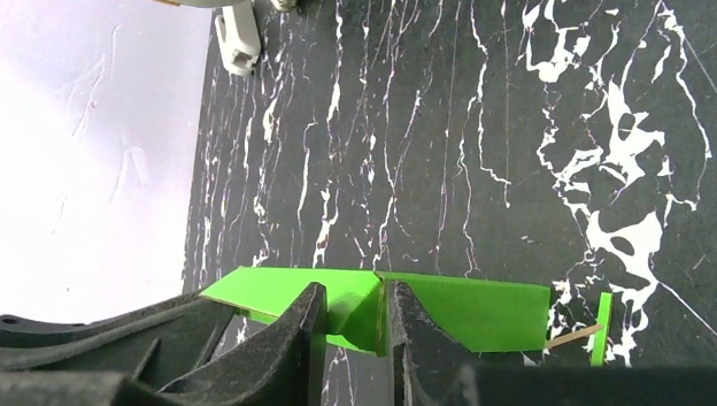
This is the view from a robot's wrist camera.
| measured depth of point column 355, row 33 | 14.0 inches |
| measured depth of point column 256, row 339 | 3.8 inches |
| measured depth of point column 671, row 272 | 6.0 inches |
